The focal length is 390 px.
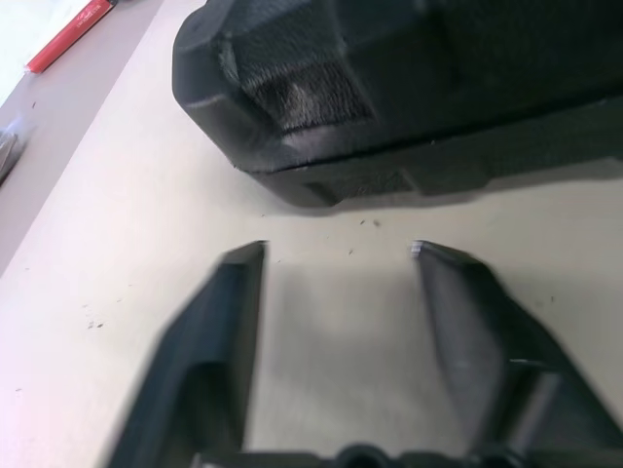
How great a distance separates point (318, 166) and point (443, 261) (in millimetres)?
38

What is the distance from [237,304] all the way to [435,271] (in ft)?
0.143

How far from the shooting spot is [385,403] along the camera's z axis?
92mm

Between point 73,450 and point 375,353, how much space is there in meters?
0.111

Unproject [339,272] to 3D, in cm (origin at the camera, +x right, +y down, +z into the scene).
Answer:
(0.8, 1.1, 11.6)

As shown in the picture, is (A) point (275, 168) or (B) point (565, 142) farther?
(A) point (275, 168)

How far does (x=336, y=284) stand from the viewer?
0.114 m

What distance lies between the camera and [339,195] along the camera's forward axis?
11.9cm

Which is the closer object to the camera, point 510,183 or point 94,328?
point 510,183

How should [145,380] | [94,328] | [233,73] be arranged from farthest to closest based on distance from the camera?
[94,328]
[233,73]
[145,380]

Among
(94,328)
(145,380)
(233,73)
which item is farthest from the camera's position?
(94,328)

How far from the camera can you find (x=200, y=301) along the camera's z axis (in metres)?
0.074

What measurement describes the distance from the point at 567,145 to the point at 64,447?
17.5 cm

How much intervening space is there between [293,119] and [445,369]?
0.066 m

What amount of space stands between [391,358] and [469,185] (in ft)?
0.156

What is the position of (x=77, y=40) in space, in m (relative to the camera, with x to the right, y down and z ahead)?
(-0.284, -0.238, 0.465)

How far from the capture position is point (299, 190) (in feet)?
0.376

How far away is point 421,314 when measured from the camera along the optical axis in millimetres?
98

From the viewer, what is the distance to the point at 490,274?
0.077 meters

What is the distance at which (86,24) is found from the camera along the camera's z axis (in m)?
0.460

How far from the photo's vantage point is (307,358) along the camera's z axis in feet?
0.349

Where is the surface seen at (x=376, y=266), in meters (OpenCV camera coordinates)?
(0.018, 0.008, 0.111)
